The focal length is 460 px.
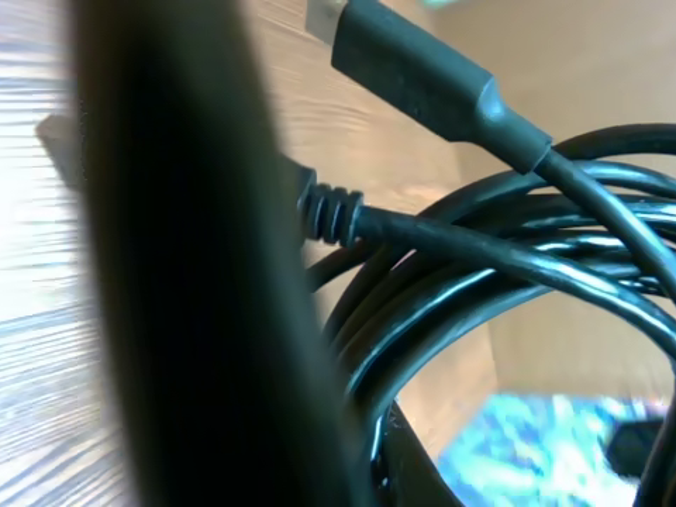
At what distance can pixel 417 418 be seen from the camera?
0.68m

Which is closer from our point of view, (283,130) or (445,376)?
(283,130)

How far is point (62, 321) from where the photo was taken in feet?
1.09

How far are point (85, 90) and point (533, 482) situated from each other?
1.05 m

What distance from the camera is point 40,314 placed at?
0.32 meters

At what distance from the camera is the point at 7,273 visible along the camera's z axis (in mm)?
309

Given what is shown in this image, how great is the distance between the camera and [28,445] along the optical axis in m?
0.30

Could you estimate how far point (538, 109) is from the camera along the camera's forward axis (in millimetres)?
834

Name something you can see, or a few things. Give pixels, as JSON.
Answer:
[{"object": "ribbed collar", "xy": [335, 216]}, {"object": "plug connector", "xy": [411, 76]}]

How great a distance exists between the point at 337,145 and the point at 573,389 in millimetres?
657

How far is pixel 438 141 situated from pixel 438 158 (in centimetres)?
3.6

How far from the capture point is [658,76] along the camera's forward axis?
2.357 ft

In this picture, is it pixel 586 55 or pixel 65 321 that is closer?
pixel 65 321

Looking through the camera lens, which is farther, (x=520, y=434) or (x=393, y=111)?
(x=520, y=434)

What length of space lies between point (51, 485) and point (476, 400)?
71.8cm

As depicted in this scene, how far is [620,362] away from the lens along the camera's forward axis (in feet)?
2.65

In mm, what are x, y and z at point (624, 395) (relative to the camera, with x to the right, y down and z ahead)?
(521, 257, 812)

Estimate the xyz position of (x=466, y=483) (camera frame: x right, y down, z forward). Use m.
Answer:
(0.300, 0.535, 1.050)
